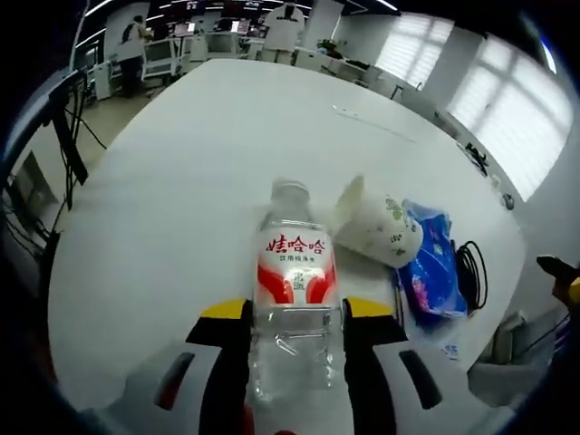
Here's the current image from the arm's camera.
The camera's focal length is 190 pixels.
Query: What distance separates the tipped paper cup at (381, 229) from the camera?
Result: Around 137 millimeters.
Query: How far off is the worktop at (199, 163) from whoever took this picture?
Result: Around 207 millimeters.
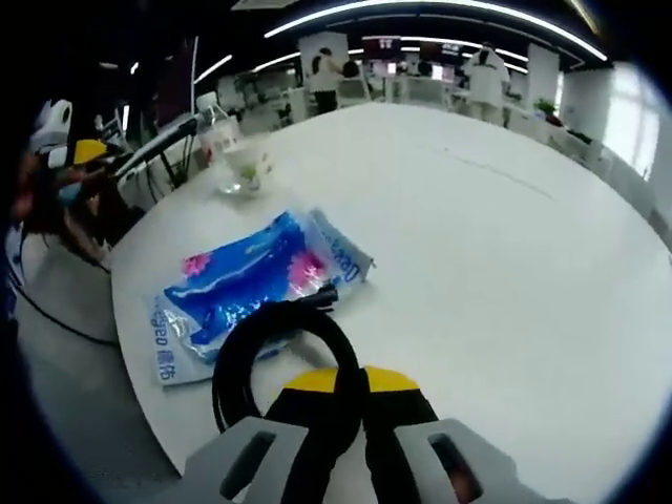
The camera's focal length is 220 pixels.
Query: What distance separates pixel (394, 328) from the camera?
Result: Around 154 millimeters.
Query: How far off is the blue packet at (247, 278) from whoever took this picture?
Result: Around 158 millimeters.
